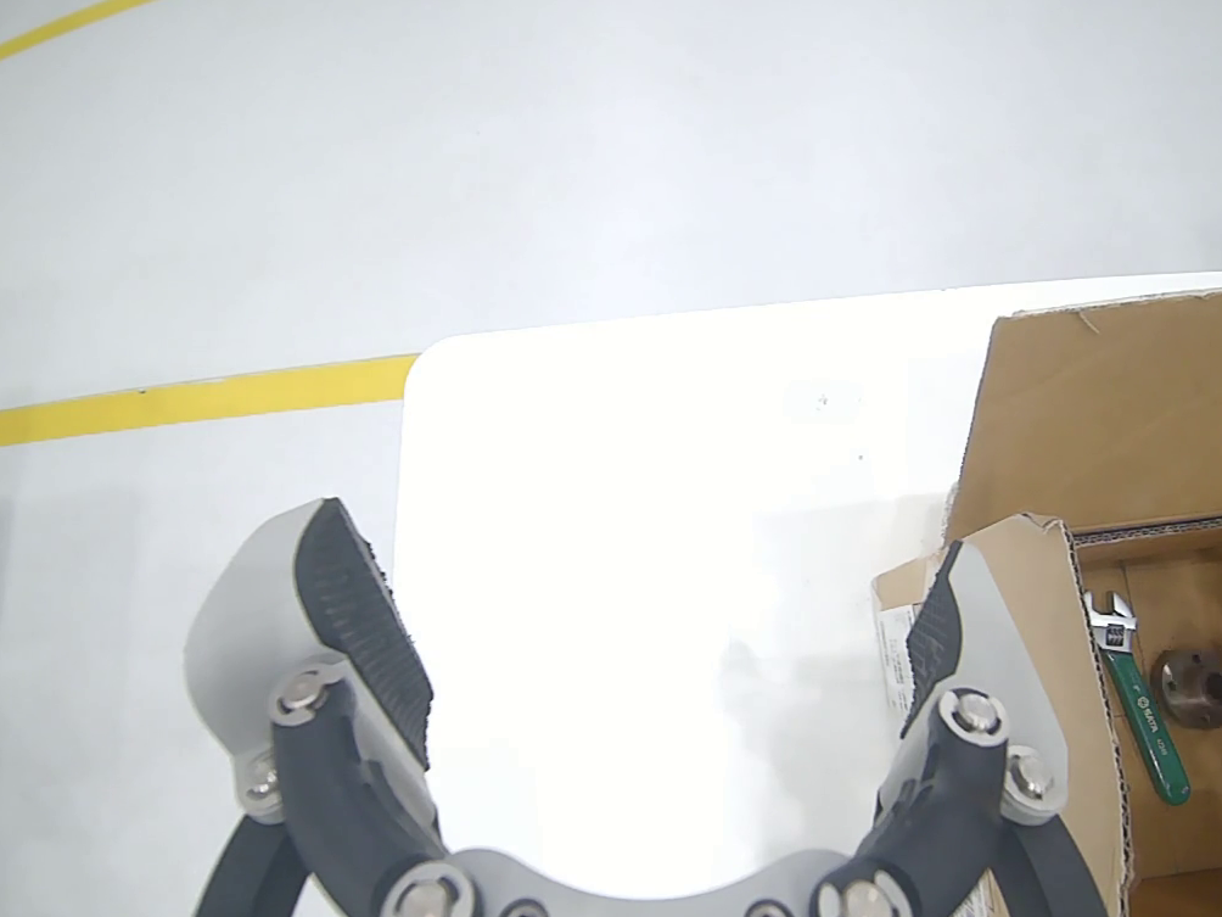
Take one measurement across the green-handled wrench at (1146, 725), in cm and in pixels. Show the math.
Actual span ≈ 13.6 cm
Opposite edges: (1109, 612), (1173, 804)
Apparent span = √((1173 - 1109)² + (804 - 612)²) = 202 px
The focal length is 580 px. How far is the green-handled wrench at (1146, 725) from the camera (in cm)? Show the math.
Depth = focal length × actual span / apparent span = 580 × 13.6 / 202 = 39.0 cm
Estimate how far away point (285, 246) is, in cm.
135.6
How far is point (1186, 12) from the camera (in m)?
1.217
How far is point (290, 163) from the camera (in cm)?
139.7
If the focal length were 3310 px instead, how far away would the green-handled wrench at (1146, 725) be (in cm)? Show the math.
Depth = focal length × actual span / apparent span = 3310 × 13.6 / 202 = 222.9 cm
